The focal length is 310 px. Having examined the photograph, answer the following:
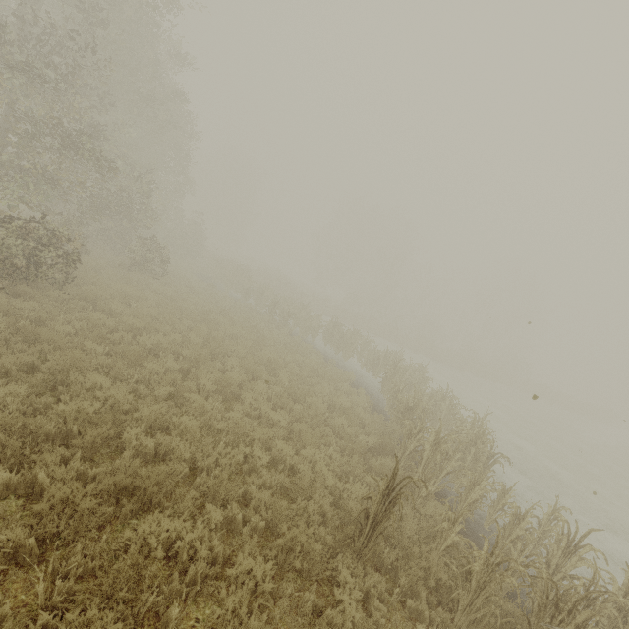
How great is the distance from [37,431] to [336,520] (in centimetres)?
533

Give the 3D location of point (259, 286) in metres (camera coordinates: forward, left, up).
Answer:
(23.55, 4.08, 2.10)

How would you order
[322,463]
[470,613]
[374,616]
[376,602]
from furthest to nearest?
[322,463] > [470,613] > [376,602] > [374,616]

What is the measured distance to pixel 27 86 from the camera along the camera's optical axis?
10336 millimetres

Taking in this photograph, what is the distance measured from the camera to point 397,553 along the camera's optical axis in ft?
18.8

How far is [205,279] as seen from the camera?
1013 inches

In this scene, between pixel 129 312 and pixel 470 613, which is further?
pixel 129 312

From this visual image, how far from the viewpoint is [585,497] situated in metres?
13.5

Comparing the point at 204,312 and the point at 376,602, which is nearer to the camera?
the point at 376,602

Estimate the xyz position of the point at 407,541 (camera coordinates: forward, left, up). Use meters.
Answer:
(5.52, -1.63, -3.97)

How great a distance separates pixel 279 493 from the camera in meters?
5.91

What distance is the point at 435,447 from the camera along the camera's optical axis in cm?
777

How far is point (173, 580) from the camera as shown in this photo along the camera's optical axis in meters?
3.83

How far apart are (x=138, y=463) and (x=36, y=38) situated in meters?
14.9

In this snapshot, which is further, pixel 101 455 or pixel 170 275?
pixel 170 275

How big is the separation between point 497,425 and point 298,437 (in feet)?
55.8

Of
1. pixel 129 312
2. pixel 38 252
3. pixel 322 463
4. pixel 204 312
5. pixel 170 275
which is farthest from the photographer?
pixel 170 275

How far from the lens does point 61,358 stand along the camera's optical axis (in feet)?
21.1

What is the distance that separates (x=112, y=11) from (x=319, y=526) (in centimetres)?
2181

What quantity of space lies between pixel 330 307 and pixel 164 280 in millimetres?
23828
